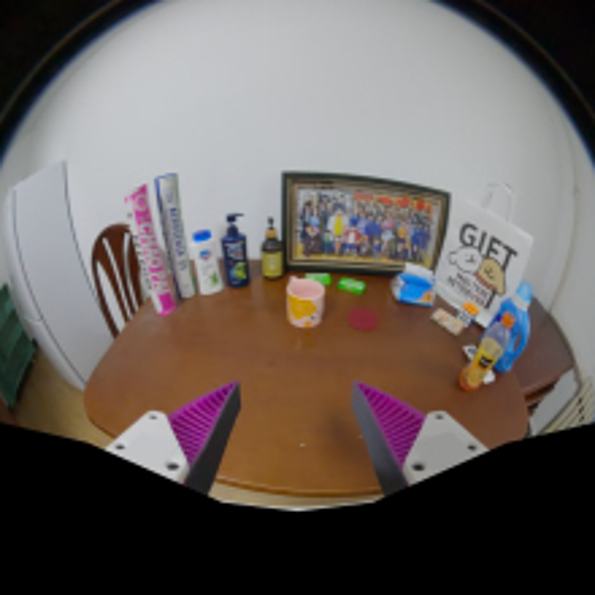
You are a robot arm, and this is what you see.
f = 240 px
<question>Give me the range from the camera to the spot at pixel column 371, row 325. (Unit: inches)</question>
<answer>24.5 inches.</answer>
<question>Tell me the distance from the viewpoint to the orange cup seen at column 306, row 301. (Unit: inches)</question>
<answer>22.2 inches.</answer>
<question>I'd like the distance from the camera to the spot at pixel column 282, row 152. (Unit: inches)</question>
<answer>28.0 inches.</answer>
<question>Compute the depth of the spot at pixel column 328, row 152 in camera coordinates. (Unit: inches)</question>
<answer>27.5 inches.</answer>
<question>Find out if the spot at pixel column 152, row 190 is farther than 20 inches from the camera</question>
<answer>Yes.</answer>
